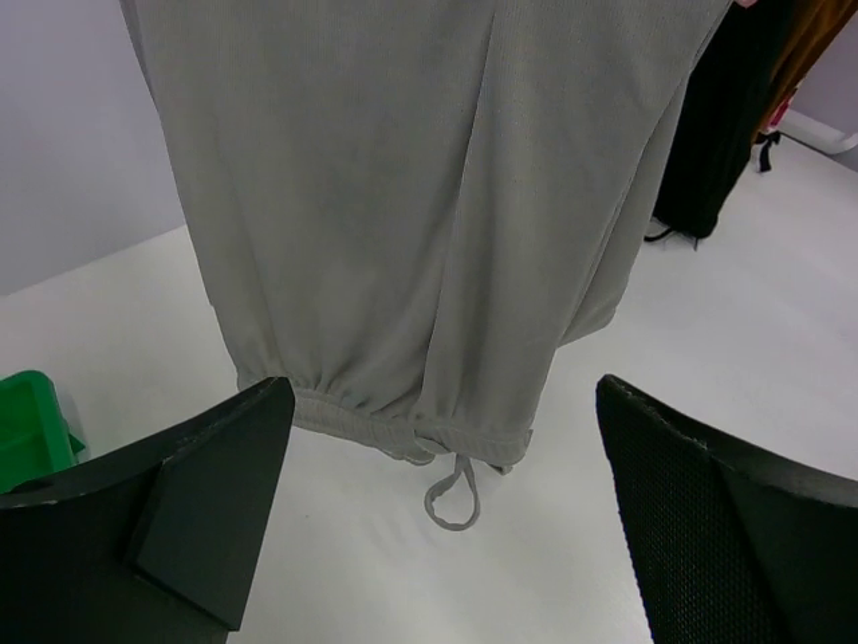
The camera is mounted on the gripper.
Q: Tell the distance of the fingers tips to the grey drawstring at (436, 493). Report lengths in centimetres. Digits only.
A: 30.5
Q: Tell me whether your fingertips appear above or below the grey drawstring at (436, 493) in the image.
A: above
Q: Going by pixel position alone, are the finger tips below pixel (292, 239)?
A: yes
